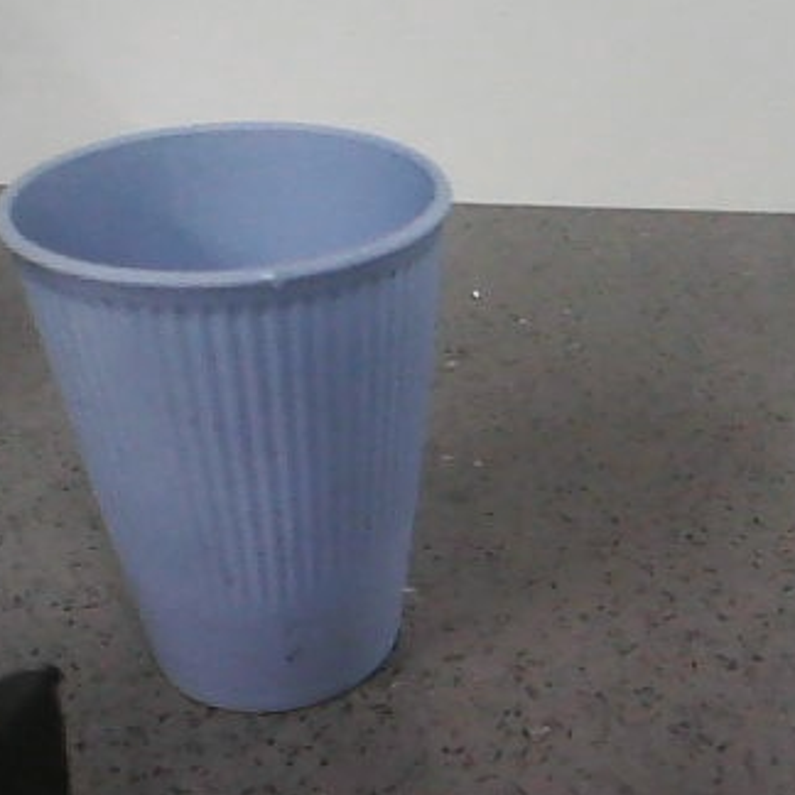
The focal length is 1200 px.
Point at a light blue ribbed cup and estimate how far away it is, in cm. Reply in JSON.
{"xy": [234, 278], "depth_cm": 19.6}
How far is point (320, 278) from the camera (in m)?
0.199
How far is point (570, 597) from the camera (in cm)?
29.4
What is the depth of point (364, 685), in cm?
26.8
